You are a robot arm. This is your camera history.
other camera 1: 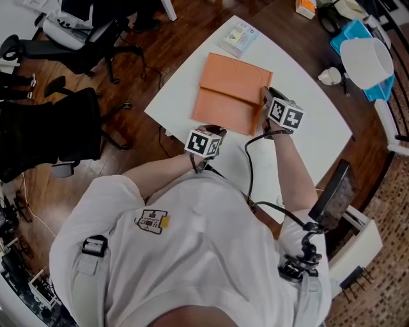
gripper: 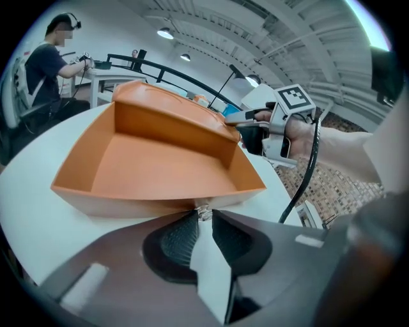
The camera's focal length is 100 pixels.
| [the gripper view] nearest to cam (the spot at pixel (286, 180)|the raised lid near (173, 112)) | raised lid near (173, 112) |
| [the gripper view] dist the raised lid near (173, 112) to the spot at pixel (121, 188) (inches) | 5.1 |
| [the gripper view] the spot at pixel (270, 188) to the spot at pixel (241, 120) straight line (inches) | 11.3 |
